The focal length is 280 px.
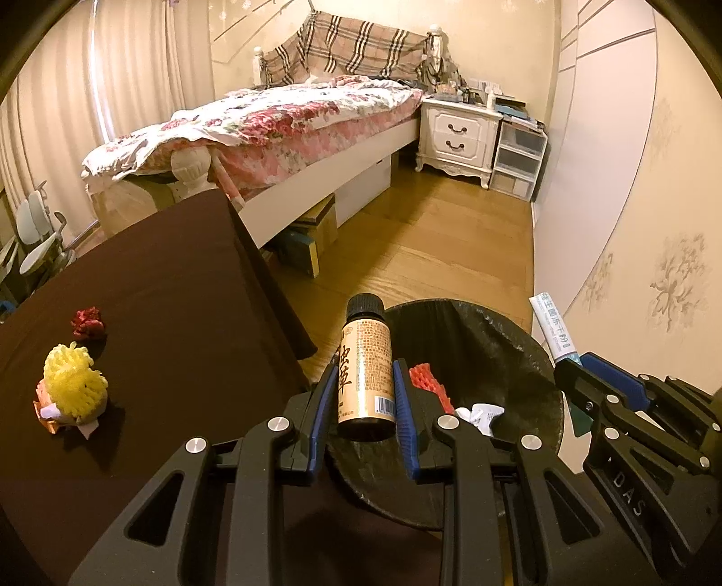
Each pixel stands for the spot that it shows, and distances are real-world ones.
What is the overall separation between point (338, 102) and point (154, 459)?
1082 millimetres

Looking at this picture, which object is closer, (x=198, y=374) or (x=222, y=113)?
(x=198, y=374)

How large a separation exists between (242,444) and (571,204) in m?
1.045

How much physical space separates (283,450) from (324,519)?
0.055 metres

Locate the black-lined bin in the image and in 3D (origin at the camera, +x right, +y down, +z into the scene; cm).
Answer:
(509, 361), at (17.5, 6.9, 29.1)

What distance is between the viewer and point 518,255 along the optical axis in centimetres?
113.5

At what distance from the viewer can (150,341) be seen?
153 millimetres

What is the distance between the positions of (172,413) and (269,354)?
0.230 ft

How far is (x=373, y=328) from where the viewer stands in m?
0.122

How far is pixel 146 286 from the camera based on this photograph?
7.52 inches

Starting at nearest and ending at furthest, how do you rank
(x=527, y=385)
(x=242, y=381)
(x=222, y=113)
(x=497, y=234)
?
(x=242, y=381), (x=527, y=385), (x=222, y=113), (x=497, y=234)

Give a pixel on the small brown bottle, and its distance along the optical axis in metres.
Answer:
(365, 368), 0.107 metres

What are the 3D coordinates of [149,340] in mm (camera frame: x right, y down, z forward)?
(-152, 27, 153)

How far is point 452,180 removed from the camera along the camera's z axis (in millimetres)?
1680

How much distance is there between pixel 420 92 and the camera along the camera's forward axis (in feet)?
4.449

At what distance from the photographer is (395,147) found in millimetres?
1381

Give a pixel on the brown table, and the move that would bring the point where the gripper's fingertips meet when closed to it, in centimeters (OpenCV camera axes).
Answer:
[180,287], offset (-14.6, -4.7, 5.7)

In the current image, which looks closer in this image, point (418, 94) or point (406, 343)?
point (406, 343)

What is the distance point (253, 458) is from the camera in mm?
61

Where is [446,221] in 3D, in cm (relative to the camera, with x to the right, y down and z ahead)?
(42.6, -41.6, 131.5)
